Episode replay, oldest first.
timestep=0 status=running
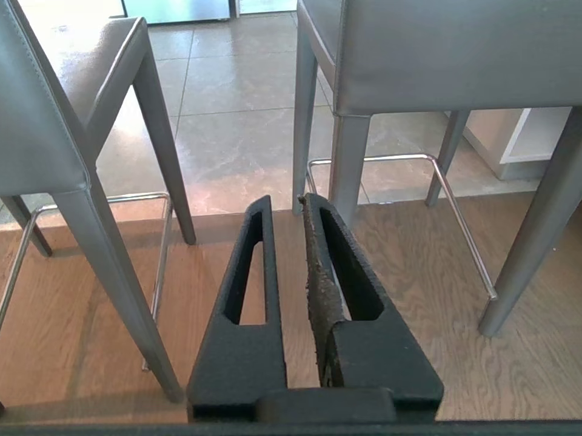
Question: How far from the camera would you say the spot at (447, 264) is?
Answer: 98.4 cm.

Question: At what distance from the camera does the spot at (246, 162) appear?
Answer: 127.9 cm.

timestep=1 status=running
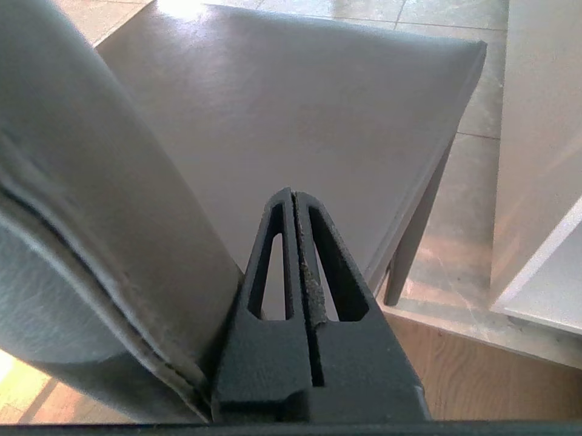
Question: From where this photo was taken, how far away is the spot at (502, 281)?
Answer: 76.1 cm.

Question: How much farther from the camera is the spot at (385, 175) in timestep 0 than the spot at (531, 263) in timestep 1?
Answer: 56.5 cm.

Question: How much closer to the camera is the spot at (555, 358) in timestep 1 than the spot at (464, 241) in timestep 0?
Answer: 31.3 cm.

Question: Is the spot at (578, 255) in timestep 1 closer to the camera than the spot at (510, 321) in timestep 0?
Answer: Yes.

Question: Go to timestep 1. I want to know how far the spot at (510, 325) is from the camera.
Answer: 76.5 cm.

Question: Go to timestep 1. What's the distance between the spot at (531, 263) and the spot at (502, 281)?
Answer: 10.3 cm.

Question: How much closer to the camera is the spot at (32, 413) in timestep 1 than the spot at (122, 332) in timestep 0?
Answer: 12.8 cm.

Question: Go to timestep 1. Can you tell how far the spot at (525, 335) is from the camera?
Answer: 75.2 cm.

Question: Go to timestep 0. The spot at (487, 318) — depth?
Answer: 81.1 cm.

